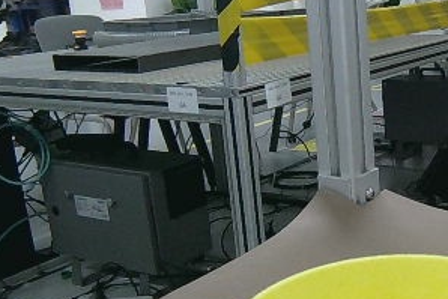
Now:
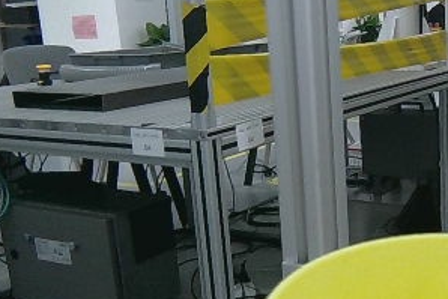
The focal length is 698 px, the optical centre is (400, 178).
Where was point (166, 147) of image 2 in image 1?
[200, 105]
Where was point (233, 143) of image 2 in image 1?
[263, 100]
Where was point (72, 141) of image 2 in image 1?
[111, 100]
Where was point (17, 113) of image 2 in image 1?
[58, 75]
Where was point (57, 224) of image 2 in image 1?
[96, 183]
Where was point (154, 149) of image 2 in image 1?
[189, 106]
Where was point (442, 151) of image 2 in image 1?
out of view
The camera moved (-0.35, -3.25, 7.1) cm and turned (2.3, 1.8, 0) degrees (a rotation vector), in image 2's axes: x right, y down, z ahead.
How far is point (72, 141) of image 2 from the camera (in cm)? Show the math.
Match in image 1: (111, 100)
Lens distortion: small
Corrected for the turn = (111, 100) rotated by (-2.3, -1.8, 0) degrees = (86, 127)
Parallax in x = 86 - 72 = 14 px
Pixels from centre = 86 - 400 = -314 px
Depth = (focal length × move right - pixels from centre × move ahead) / parallax = (698 × (-0.35) - (-314) × 7.1) / 14 = (-244.3 - (-2229.4)) / 14 = 1985.1 / 14 = 141.8 cm
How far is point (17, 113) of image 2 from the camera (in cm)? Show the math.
Match in image 1: (58, 75)
Lens distortion: small
Corrected for the turn = (58, 75) rotated by (-2.3, -1.8, 0) degrees = (32, 102)
Parallax in x = 32 - 17 = 15 px
Pixels from centre = 32 - 400 = -368 px
Depth = (focal length × move right - pixels from centre × move ahead) / parallax = (698 × (-0.35) - (-368) × 7.1) / 15 = (-244.3 - (-2612.8)) / 15 = 2368.5 / 15 = 157.9 cm
